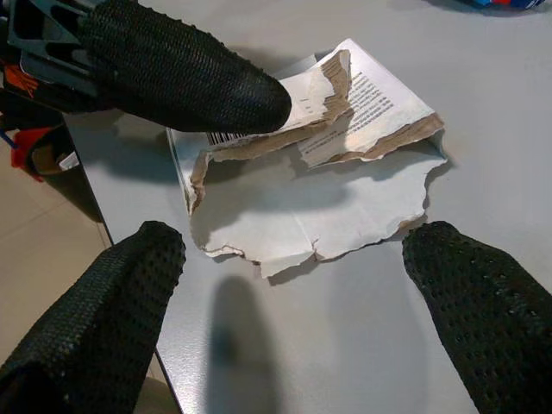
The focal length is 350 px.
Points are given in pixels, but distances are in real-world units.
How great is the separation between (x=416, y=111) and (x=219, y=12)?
15.6 centimetres

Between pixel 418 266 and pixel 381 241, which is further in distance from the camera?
pixel 381 241

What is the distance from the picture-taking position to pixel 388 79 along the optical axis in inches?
6.19

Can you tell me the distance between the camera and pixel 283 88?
0.107 metres

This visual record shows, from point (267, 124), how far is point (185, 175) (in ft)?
0.159

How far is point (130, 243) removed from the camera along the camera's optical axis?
8.1cm

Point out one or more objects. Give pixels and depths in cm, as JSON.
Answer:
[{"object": "packet", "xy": [301, 215], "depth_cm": 13.6}]

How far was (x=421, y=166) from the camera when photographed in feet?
0.446

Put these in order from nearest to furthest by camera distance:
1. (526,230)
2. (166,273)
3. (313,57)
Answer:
(166,273)
(526,230)
(313,57)

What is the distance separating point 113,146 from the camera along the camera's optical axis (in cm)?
17.0

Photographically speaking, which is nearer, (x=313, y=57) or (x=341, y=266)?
(x=341, y=266)

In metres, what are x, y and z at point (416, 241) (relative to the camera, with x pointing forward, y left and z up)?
(0.096, -0.040, -0.010)

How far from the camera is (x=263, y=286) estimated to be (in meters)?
0.123

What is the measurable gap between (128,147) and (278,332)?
4.58 inches

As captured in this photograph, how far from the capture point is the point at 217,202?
0.465ft

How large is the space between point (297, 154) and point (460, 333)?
0.312ft

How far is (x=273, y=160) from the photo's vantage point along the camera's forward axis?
149 millimetres

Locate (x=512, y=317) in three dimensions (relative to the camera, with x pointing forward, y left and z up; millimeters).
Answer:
(60, -43, -20)
